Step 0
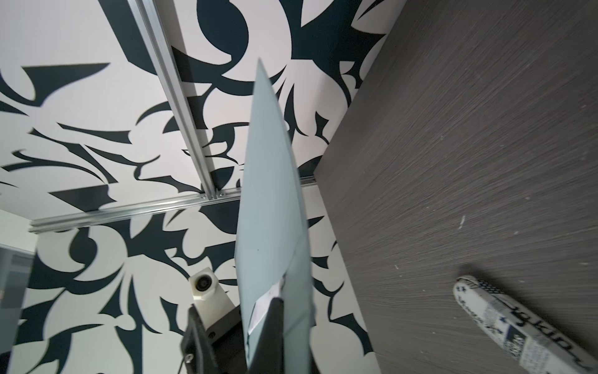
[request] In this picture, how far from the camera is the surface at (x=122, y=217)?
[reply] 72.2 centimeters.
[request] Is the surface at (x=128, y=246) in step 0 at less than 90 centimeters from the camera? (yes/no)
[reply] Yes.
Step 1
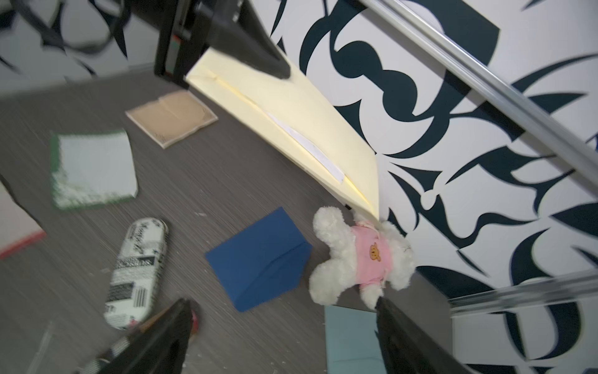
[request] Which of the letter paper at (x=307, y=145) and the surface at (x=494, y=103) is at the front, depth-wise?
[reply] The letter paper at (x=307, y=145).
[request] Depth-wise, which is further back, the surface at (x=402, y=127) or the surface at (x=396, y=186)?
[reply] The surface at (x=396, y=186).
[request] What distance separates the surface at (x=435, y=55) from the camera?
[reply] 37.9 centimeters.
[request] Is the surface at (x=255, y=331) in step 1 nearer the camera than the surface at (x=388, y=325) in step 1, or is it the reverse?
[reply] The surface at (x=388, y=325) in step 1.
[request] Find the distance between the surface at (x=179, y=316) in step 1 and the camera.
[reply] 8.0 centimeters.
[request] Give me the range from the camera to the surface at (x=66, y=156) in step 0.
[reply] 47.9 centimeters.
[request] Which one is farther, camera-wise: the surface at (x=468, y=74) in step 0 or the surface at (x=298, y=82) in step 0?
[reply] The surface at (x=298, y=82) in step 0.
